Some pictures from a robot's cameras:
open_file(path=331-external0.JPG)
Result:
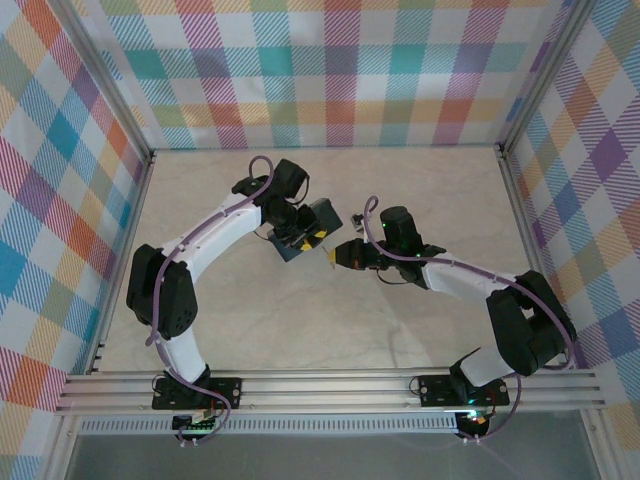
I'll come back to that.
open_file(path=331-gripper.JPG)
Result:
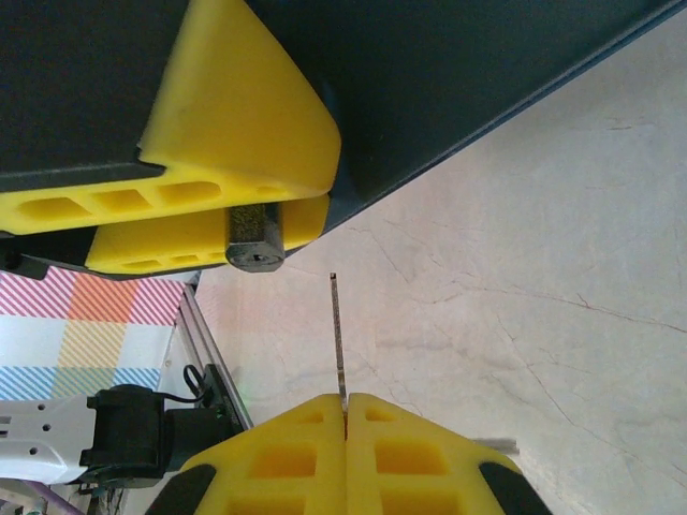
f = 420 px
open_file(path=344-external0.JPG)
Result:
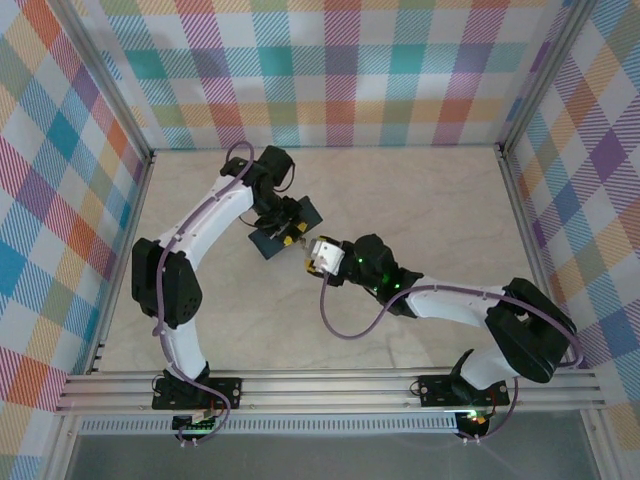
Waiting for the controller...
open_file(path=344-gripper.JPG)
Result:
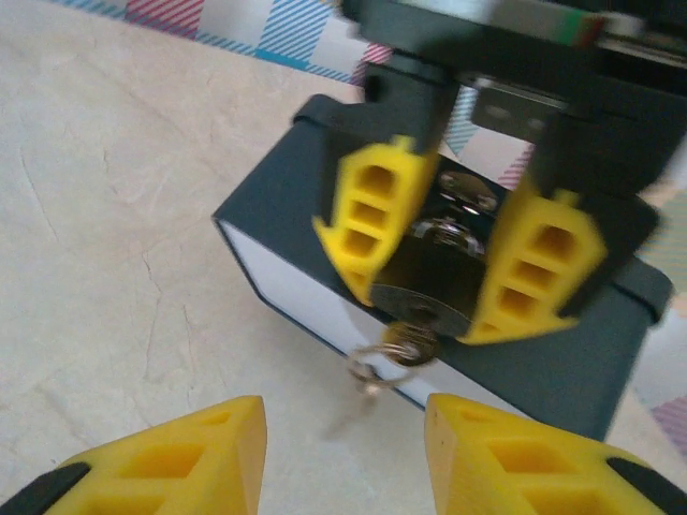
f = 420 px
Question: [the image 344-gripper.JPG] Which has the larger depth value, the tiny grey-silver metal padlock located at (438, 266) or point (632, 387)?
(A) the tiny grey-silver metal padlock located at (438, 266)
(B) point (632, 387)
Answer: B

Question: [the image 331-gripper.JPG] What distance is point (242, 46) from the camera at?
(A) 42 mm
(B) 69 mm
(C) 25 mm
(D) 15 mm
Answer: B

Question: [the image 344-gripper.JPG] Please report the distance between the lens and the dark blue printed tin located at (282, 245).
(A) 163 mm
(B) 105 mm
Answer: A

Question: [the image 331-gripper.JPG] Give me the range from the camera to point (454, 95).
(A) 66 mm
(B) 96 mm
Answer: A

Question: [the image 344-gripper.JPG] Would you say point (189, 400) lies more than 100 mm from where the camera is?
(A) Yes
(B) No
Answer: A

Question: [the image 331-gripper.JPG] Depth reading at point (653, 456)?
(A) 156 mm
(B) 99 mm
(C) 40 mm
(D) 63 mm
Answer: A

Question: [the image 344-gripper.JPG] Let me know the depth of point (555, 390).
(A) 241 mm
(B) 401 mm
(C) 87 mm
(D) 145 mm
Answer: D

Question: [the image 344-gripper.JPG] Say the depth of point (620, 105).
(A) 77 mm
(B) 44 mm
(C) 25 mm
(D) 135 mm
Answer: A

